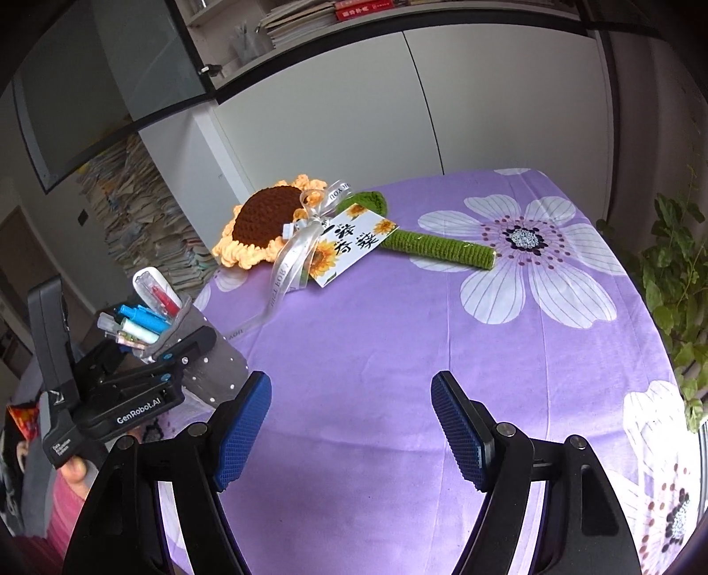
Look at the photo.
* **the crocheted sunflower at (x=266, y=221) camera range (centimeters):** 36.0
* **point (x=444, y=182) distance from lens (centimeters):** 40.2
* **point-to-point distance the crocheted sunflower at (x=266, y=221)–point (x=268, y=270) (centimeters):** 7.1
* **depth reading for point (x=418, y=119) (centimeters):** 51.8
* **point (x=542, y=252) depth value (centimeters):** 23.4
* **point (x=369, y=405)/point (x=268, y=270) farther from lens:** point (x=268, y=270)
